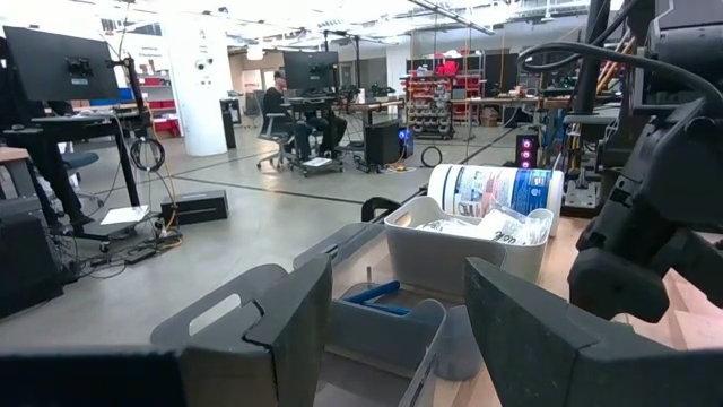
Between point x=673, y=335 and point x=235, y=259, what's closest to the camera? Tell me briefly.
Going with point x=673, y=335.
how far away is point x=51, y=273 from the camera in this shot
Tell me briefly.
192.5 cm or so.
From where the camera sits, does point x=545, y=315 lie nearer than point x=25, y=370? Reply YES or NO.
NO.
